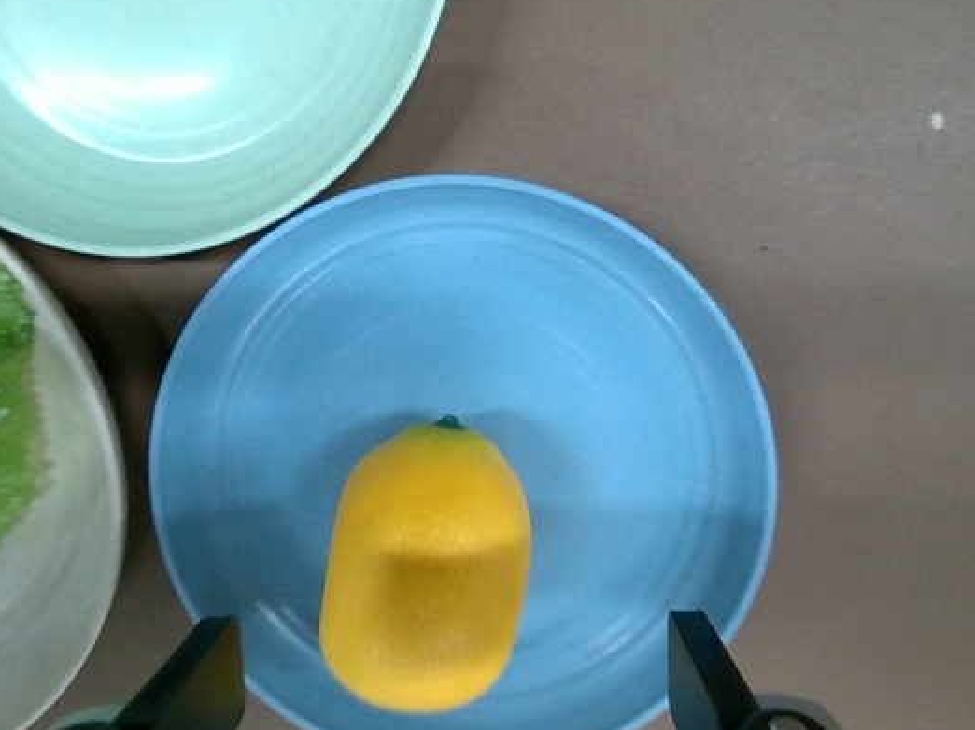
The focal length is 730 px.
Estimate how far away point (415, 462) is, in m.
0.199
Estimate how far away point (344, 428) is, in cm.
23.9
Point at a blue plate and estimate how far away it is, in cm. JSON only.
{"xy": [505, 305], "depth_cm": 22.8}
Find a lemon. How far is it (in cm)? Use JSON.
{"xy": [430, 555], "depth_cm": 18.9}
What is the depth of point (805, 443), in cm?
24.3
